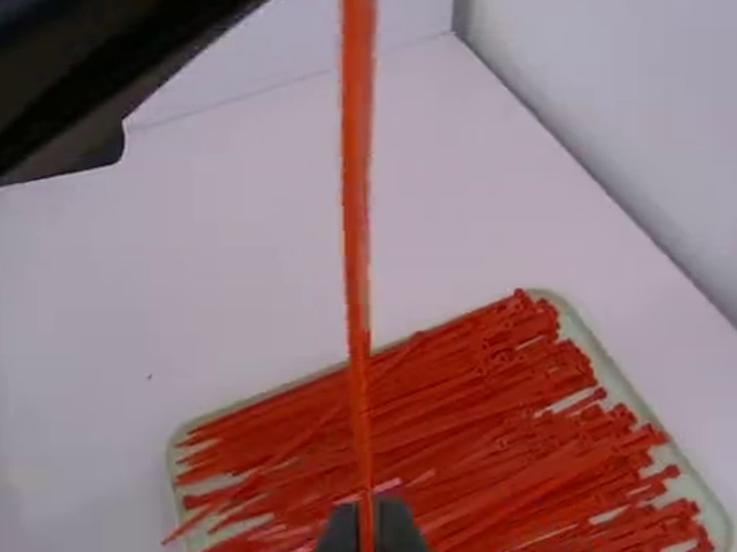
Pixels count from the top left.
Depth to point (410, 346), please.
a) 21 inches
b) 41 inches
Answer: a
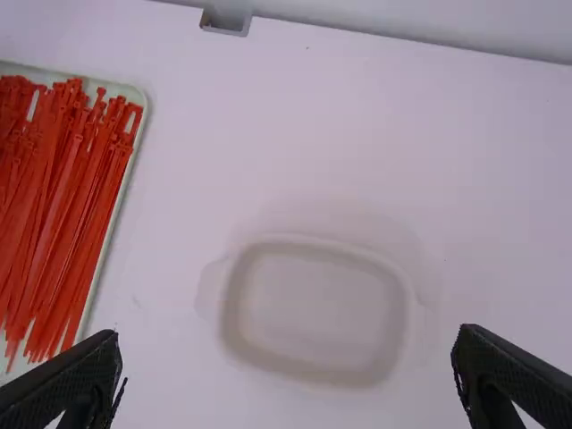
Depth to the small grey bracket at (224, 20), please.
a) 12 inches
b) 7 inches
c) 28 inches
d) 18 inches
Answer: d
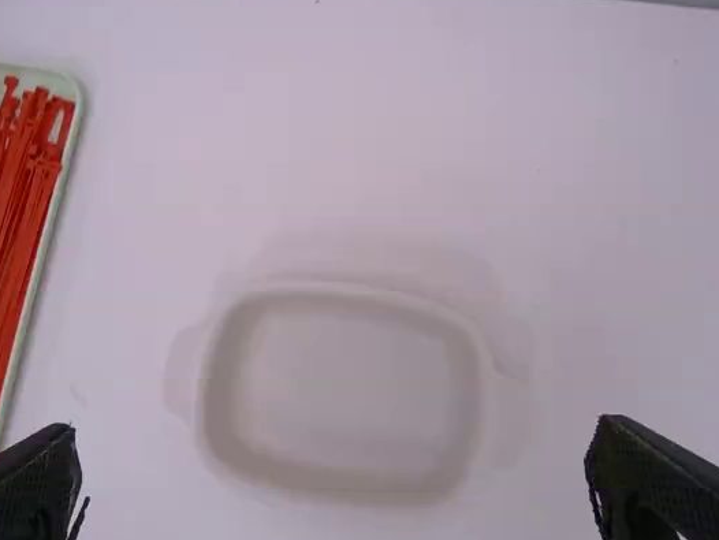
Depth to point (495, 502), please.
a) 46 inches
b) 80 inches
c) 15 inches
d) 26 inches
Answer: c
